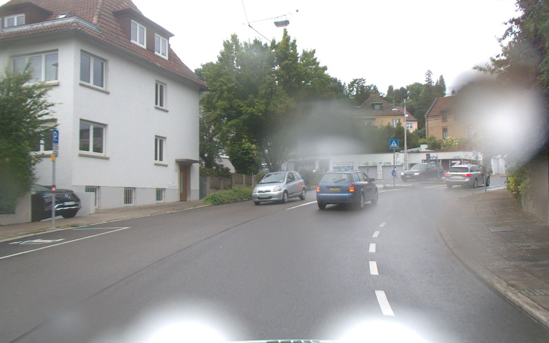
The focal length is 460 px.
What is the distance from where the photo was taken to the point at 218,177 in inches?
1333

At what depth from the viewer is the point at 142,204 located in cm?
2437

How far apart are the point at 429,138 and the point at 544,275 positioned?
227 ft

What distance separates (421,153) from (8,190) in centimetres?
5099

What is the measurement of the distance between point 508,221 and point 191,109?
71.1 feet

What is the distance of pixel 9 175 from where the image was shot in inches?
605

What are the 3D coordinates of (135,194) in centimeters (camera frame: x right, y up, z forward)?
(-746, -129, 2405)

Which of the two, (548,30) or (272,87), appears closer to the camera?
(548,30)

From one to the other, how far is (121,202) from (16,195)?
736cm

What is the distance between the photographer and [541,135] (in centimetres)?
737

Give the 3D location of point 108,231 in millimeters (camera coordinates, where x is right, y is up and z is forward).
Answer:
(-4913, -1713, 13292)

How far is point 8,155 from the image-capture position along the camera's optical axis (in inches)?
607

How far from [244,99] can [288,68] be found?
356cm

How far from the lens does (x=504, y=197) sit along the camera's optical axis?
18987 millimetres

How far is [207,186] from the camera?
31572 mm

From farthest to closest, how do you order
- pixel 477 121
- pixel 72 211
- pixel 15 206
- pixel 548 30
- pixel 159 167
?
pixel 159 167 → pixel 72 211 → pixel 15 206 → pixel 477 121 → pixel 548 30

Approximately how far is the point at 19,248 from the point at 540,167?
12.6 m

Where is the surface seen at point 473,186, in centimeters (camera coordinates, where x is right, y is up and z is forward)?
(1216, -105, 2887)

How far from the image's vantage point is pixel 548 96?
7071 millimetres

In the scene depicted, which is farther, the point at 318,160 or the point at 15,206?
the point at 318,160

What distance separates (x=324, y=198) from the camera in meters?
16.8

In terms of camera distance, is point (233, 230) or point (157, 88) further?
point (157, 88)

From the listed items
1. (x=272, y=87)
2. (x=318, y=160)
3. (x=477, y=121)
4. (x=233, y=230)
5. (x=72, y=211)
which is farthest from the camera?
(x=318, y=160)
